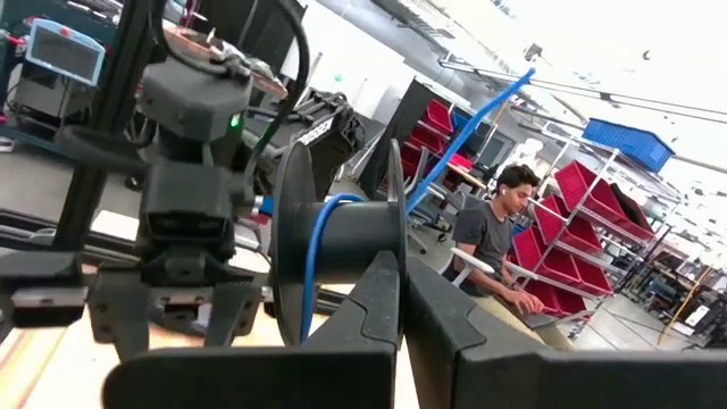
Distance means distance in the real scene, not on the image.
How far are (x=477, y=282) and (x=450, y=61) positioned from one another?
14.440ft

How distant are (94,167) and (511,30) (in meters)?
5.249

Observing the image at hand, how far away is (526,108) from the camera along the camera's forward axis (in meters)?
5.276

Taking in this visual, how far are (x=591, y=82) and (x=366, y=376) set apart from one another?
5.469 metres

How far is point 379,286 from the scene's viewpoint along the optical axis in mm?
80

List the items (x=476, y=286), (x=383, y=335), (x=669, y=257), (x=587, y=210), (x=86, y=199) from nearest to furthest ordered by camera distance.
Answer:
(x=383, y=335), (x=86, y=199), (x=476, y=286), (x=587, y=210), (x=669, y=257)

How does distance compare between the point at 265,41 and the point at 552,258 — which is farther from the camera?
the point at 265,41

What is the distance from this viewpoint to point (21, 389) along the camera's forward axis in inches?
15.88

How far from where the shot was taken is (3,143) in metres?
2.034

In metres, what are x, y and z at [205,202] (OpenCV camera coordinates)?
(-0.097, -0.002, 0.223)

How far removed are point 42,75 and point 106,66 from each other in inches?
83.34

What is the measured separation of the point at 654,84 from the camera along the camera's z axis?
390.3cm

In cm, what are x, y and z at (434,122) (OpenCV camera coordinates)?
(89.6, -108.9, 475.5)

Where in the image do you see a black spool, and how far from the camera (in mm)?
(324, 256), 128 mm

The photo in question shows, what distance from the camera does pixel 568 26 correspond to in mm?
4275

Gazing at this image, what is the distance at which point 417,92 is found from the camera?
4.839 metres

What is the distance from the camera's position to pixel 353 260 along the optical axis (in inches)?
5.00

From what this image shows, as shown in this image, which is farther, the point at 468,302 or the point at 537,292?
the point at 537,292
